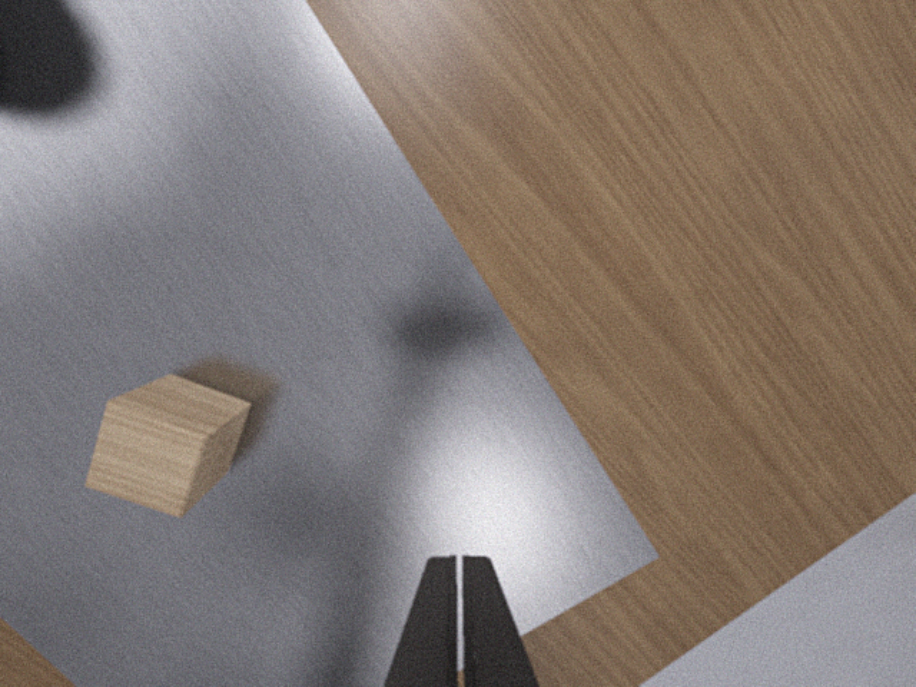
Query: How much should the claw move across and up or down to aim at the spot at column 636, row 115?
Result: Right: 75 mm, up: 127 mm.
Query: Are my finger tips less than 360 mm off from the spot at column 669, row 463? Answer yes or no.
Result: Yes.
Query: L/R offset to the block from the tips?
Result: Left: 110 mm.
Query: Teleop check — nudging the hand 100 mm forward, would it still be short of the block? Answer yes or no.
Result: No.
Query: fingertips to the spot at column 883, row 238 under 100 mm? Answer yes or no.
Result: No.
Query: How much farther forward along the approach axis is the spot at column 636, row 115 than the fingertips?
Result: ~107 mm.
